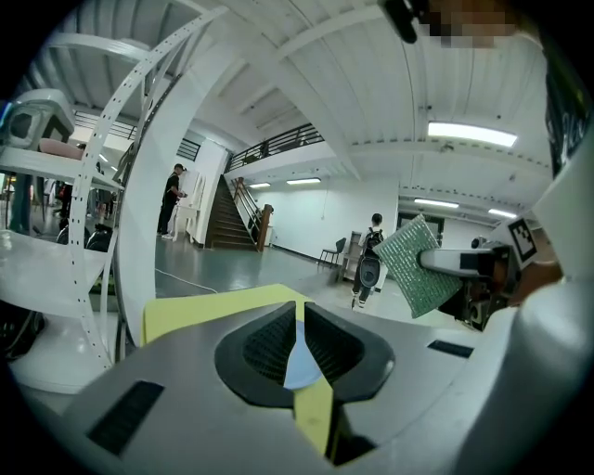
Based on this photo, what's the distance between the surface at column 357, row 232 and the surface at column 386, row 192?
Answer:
About 4.2 ft.
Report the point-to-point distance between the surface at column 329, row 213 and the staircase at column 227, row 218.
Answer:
About 9.4 ft.
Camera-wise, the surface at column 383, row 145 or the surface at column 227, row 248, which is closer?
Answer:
The surface at column 383, row 145.
